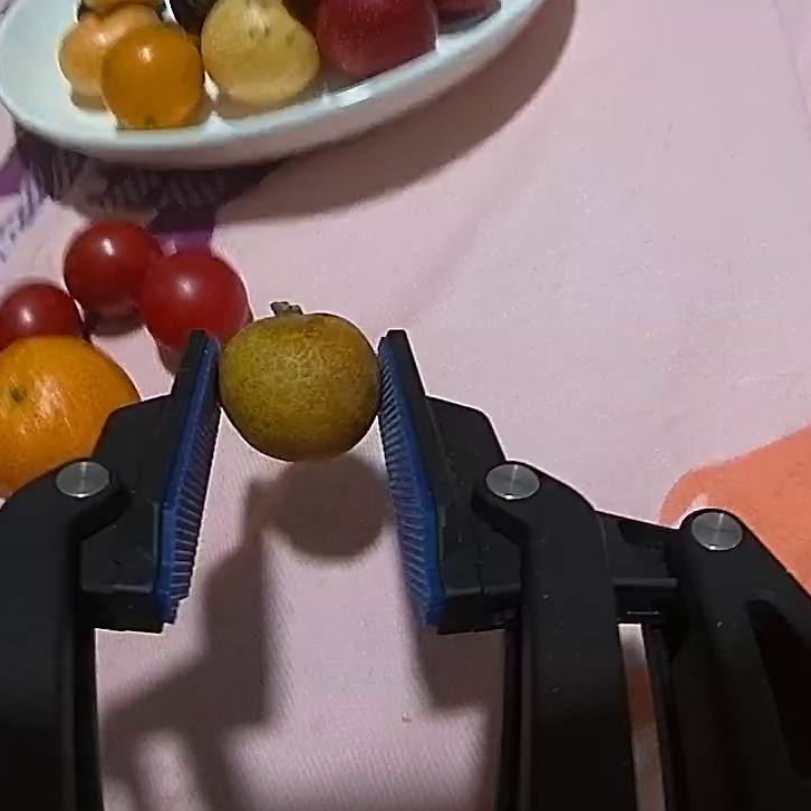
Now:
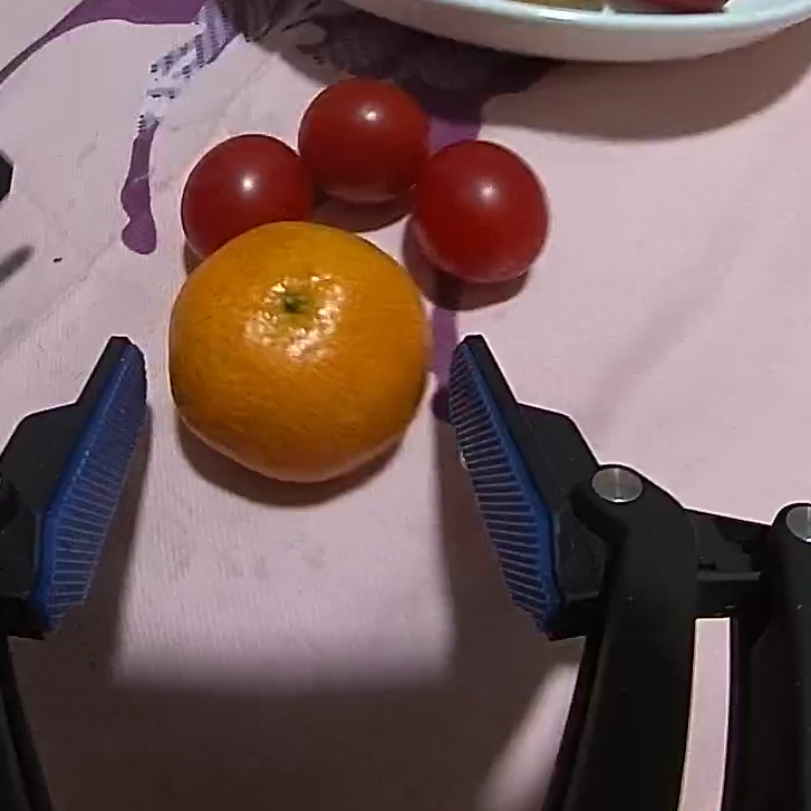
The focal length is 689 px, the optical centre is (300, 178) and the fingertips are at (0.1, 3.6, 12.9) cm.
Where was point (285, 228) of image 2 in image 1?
[22, 343]
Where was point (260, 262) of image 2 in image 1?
[4, 371]
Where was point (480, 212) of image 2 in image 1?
[182, 304]
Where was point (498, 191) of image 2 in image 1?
[195, 285]
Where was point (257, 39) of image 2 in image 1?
[59, 198]
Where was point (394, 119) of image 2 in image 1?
[125, 248]
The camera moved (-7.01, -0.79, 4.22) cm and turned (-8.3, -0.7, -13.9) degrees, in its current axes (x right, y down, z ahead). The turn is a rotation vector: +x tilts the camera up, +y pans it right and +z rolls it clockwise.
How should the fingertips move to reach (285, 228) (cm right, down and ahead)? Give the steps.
Match in image 1: (22, 343)
Lens distortion: too large to triangulate
Depth ~ 12.3 cm
Right of the camera = (x - centre x) * depth / focal length = (285 - 300) * 12.3 / 689 = -0.3 cm
Down from the camera = (y - centre y) * depth / focal length = (228 - 178) * 12.3 / 689 = 0.9 cm
Offset = (right, down, depth) - fingertips = (-0.3, 0.9, 12.3) - (0.1, 3.6, 12.9) = (-0.4, -2.7, -0.6) cm
Between the fingers? no
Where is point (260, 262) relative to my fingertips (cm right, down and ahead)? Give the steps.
Match in image 1: (4, 371)
Lens distortion: too large to triangulate
Depth ~ 11.5 cm
Right of the camera = (x - centre x) * depth / focal length = (260 - 300) * 11.5 / 689 = -0.7 cm
Down from the camera = (y - centre y) * depth / focal length = (262 - 178) * 11.5 / 689 = 1.4 cm
Offset = (right, down, depth) - fingertips = (-0.7, 1.4, 11.5) - (0.1, 3.6, 12.9) = (-0.8, -2.2, -1.4) cm
Between the fingers? no
